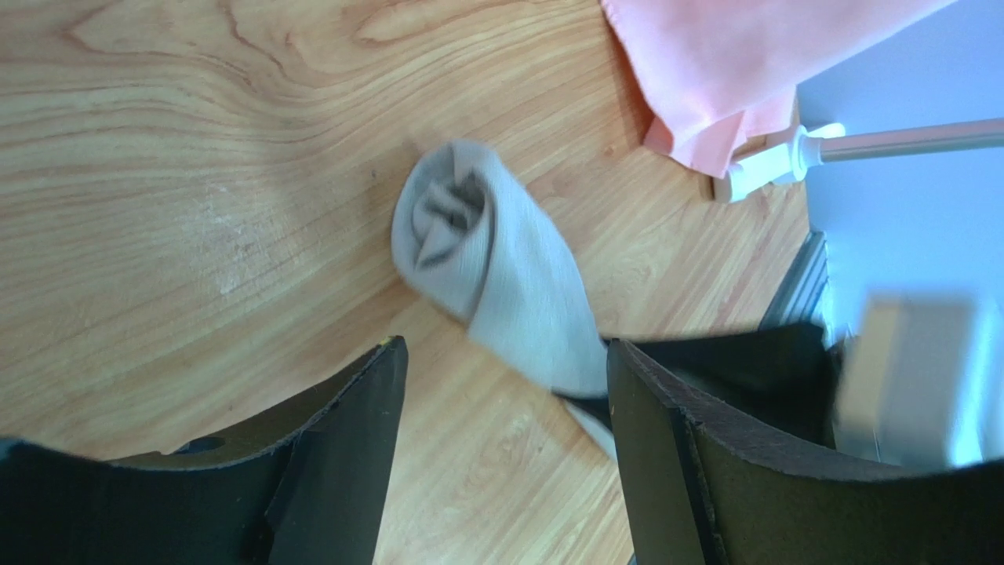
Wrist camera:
**gripper aperture needed for the cloth near <479, 248>, in centimeters?**
The breadth of the cloth near <479, 248> is about 5.4 cm.

**Work out how long the cloth near <479, 248> is. (Unit: centimeters)**
The longest measurement of the cloth near <479, 248> is around 12.8 cm.

**Estimate the camera's range to the cloth near <479, 248>. (Unit: centimeters)**
The depth of the cloth near <479, 248> is 18.6 cm.

